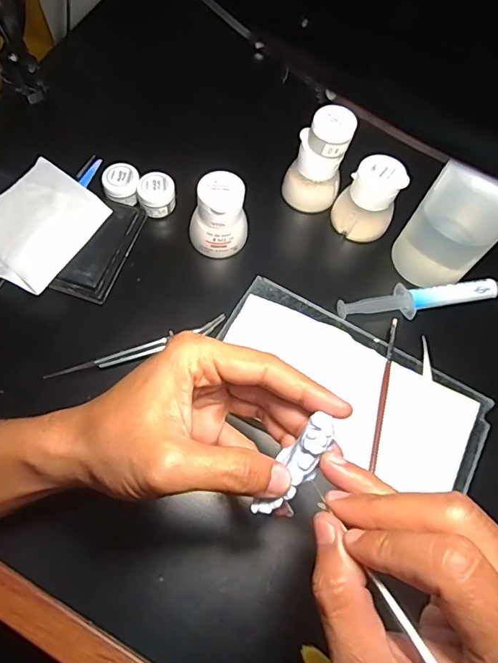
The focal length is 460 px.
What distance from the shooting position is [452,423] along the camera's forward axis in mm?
357

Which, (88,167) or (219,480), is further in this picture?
(88,167)

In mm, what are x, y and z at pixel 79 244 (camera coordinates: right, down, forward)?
(-142, -74, 369)

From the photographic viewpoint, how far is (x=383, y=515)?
0.681 ft

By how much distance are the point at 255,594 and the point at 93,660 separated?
0.340 ft

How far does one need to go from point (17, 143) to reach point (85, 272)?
22.9cm

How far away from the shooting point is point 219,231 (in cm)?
37.8

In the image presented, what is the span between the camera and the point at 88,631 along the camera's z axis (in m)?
0.286

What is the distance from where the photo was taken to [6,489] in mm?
243

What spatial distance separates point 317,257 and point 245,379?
0.267 meters

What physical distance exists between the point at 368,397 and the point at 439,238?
0.133m

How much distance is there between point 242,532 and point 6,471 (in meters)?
0.158

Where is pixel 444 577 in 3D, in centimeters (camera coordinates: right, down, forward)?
(6.4, 8.1, 17.0)

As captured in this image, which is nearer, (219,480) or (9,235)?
(219,480)

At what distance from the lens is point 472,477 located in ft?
1.138

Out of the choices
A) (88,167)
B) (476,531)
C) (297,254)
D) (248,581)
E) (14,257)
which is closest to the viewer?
(476,531)

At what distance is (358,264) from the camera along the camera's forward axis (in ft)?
1.545

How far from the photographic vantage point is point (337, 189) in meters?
0.425

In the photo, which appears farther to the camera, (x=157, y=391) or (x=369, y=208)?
(x=369, y=208)

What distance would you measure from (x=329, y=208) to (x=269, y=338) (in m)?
0.143

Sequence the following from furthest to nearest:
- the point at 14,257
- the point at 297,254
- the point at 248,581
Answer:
the point at 297,254
the point at 14,257
the point at 248,581

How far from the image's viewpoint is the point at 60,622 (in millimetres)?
286

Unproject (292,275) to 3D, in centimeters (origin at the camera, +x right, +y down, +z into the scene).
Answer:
(4.4, -6.1, 49.5)
